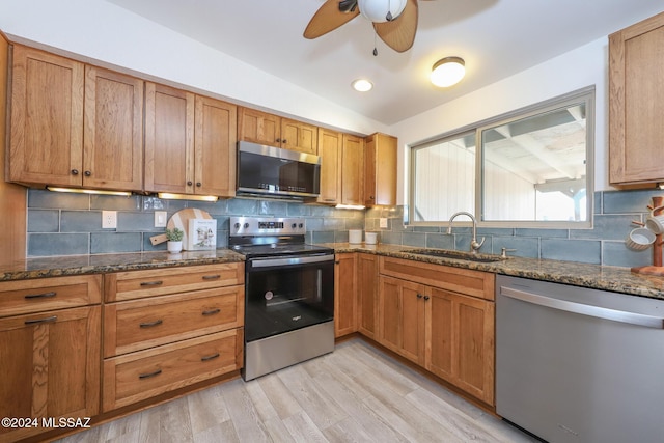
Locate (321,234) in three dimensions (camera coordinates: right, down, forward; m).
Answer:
(-0.13, 0.16, 2.93)

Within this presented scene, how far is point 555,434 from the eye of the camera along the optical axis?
126cm

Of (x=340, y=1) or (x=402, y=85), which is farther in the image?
(x=402, y=85)

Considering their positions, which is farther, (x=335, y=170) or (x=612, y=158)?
(x=335, y=170)

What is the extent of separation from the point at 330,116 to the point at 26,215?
2422 mm

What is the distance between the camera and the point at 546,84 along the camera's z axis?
6.02 feet

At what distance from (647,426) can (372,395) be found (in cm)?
127

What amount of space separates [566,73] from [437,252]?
1.62 m

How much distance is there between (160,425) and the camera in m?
1.43

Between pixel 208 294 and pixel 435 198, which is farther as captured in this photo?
pixel 435 198

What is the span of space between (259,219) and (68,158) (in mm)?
1337

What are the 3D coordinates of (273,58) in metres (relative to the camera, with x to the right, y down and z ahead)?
(-0.46, -1.28, 1.99)

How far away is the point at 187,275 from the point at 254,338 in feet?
2.21

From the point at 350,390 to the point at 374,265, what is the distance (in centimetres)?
101

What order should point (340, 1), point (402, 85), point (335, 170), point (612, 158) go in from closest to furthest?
1. point (340, 1)
2. point (612, 158)
3. point (402, 85)
4. point (335, 170)

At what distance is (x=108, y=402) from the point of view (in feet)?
4.64

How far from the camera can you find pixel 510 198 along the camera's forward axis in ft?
7.05

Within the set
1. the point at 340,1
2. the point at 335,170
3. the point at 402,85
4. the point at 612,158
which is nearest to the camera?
the point at 340,1

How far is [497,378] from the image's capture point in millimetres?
1481

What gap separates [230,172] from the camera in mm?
2090

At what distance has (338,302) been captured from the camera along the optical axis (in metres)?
2.38

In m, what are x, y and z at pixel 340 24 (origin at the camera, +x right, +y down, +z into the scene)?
(0.05, -1.02, 1.30)

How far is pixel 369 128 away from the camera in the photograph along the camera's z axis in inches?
115
